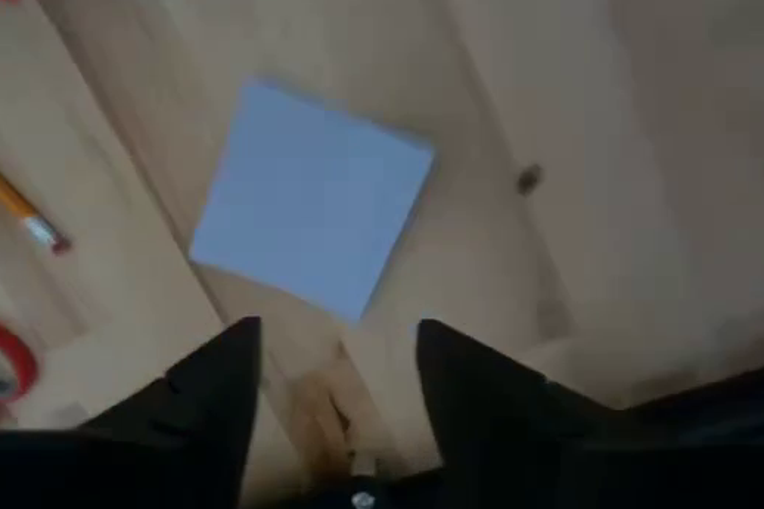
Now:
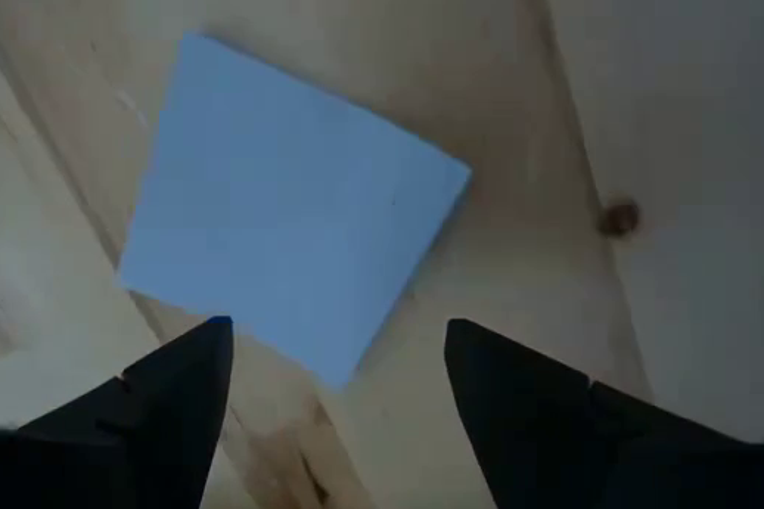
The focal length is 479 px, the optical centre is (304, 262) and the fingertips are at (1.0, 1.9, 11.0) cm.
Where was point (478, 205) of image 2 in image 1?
[440, 178]
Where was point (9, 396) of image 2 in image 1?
[79, 376]
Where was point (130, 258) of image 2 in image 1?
[197, 242]
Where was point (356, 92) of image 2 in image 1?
[359, 111]
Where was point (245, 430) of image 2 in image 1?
[283, 375]
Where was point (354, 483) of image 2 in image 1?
[370, 408]
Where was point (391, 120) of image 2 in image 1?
[383, 128]
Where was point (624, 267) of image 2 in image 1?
[537, 214]
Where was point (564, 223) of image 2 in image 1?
[495, 186]
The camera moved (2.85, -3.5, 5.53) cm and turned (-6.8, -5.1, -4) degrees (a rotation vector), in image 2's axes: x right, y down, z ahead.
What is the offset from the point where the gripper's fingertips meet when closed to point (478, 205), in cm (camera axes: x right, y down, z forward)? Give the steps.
In image 1: (440, 178)
Lens distortion: small
Without the rotation = (440, 178) rotated by (6.8, 5.1, 4) degrees = (500, 126)
Disparity in y = 126 - 205 = -79 px
Pixels from centre = 126 - 262 = -136 px
Depth = (focal length * move down - pixels from centre * move ahead) / disparity = (479 * (-3.5) - (-136) * 5.53) / (-79) = (-1676.5 - (-752.08)) / (-79) = -924.42 / (-79) = 11.7 cm
Right of the camera = (x - centre x) * depth / focal length = (478 - 304) * 11.7 / 479 = 4.3 cm
Down from the camera = (y - centre y) * depth / focal length = (205 - 262) * 11.7 / 479 = -1.4 cm
Offset = (right, down, depth) - fingertips = (4.3, -1.4, 11.7) - (1.0, 1.9, 11.0) = (3.3, -3.3, 0.7) cm
Would closing now pinch that exact spot? no
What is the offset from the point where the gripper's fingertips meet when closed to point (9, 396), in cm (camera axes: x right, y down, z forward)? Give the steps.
In image 1: (79, 376)
Lens distortion: small
Without the rotation = (79, 376) rotated by (6.8, 5.1, 4) degrees = (128, 301)
Disparity in x = 128 - 9 = 119 px
Pixels from centre = 128 - 304 = -176 px
Depth = (focal length * move right - pixels from centre * move ahead) / disparity = (479 * 2.85 - (-176) * 5.53) / 119 = (1365.15 - (-973.28)) / 119 = 2338.43 / 119 = 19.7 cm
Right of the camera ≈ -12.3 cm
Down from the camera ≈ 5.5 cm
Offset = (right, down, depth) - fingertips = (-12.3, 5.5, 19.7) - (1.0, 1.9, 11.0) = (-13.3, 3.6, 8.7) cm
Would closing now pinch that exact spot? no
